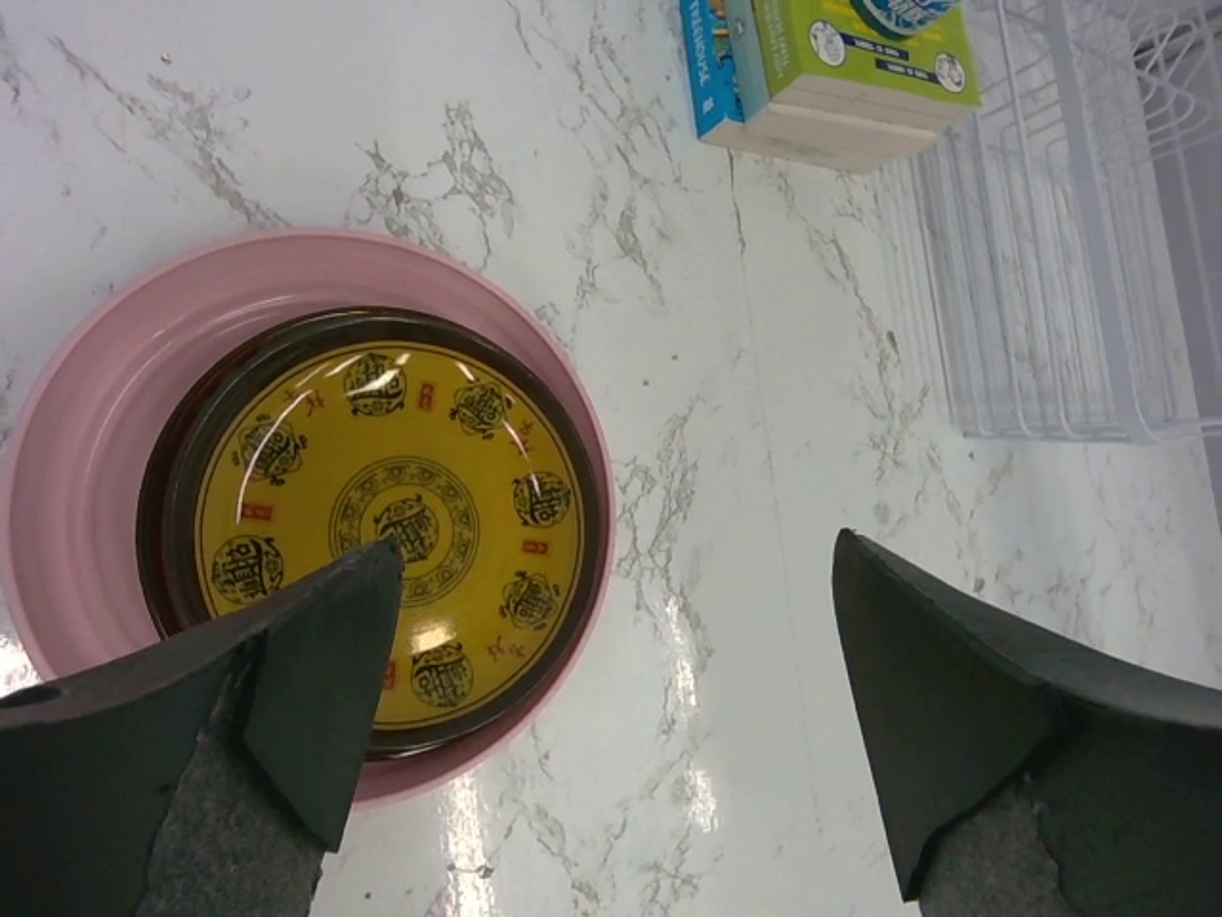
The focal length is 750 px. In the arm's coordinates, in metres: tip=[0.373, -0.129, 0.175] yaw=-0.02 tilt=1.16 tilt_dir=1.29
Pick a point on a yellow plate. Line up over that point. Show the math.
Yellow plate: pixel (392, 526)
Going straight down, the gripper lands at: (419, 585)
Gap right in the image ≈ -0.011 m
Gap up in the image ≈ 0.022 m
Image right, in the arm's axes = (cos(yaw), sin(yaw)) = (cos(-0.02), sin(-0.02)) = (1.000, -0.020)
Image up, in the arm's axes = (-sin(yaw), cos(yaw)) = (0.020, 1.000)
Move = gap right × image right + gap up × image up = -0.011 × (1.000, -0.020) + 0.022 × (0.020, 1.000) = (-0.011, 0.022) m
Goal = tip + move = (0.373, -0.129) + (-0.011, 0.022) = (0.362, -0.107) m
Length of the move = √((-0.011)² + 0.022²) = 0.025 m
Already lined up (within 0.02 m)? 0.025 ≥ 0.02, so no
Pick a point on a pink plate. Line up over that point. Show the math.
Pink plate: pixel (75, 459)
Going straight down, the gripper lands at: (419, 585)
Gap right in the image ≈ -0.108 m
Gap up in the image ≈ 0.036 m
Image right, in the arm's axes = (cos(yaw), sin(yaw)) = (cos(-0.02), sin(-0.02)) = (1.000, -0.020)
Image up, in the arm's axes = (-sin(yaw), cos(yaw)) = (0.020, 1.000)
Move = gap right × image right + gap up × image up = -0.108 × (1.000, -0.020) + 0.036 × (0.020, 1.000) = (-0.107, 0.038) m
Goal = tip + move = (0.373, -0.129) + (-0.107, 0.038) = (0.266, -0.091) m
Length of the move = √((-0.107)² + 0.038²) = 0.114 m
Already lined up (within 0.02 m)? 0.114 ≥ 0.02, so no
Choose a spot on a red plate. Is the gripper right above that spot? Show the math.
Red plate: pixel (178, 449)
Going straight down, the gripper lands at: (419, 585)
Gap right in the image ≈ -0.081 m
Gap up in the image ≈ 0.039 m
Image right, in the arm's axes = (cos(yaw), sin(yaw)) = (cos(-0.02), sin(-0.02)) = (1.000, -0.020)
Image up, in the arm's axes = (-sin(yaw), cos(yaw)) = (0.020, 1.000)
Move = gap right × image right + gap up × image up = -0.081 × (1.000, -0.020) + 0.039 × (0.020, 1.000) = (-0.080, 0.041) m
Goal = tip + move = (0.373, -0.129) + (-0.080, 0.041) = (0.293, -0.088) m
Length of the move = √((-0.080)² + 0.041²) = 0.090 m
Lined up (within 0.02 m)? 0.090 ≥ 0.02, so no
